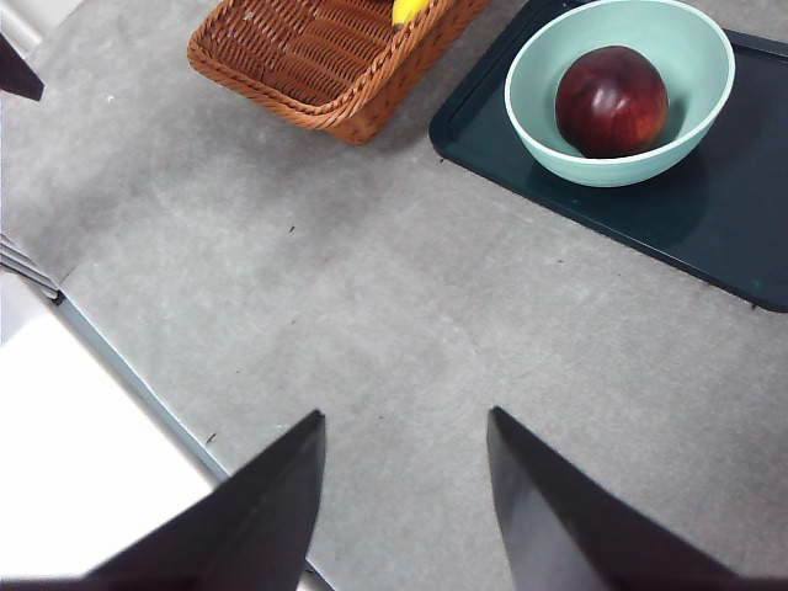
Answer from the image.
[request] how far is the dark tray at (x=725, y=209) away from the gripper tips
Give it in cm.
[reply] 27.4cm
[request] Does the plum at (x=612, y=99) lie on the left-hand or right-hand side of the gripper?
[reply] Right
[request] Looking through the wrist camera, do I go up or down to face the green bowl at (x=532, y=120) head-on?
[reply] Up
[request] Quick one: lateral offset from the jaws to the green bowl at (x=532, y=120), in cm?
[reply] 8.0cm right
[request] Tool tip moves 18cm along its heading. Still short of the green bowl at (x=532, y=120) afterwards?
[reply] Yes
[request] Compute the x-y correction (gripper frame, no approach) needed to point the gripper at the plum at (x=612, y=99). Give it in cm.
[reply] 11.4cm right, 6.1cm up
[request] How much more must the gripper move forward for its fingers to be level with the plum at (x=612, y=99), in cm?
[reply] 21.8cm
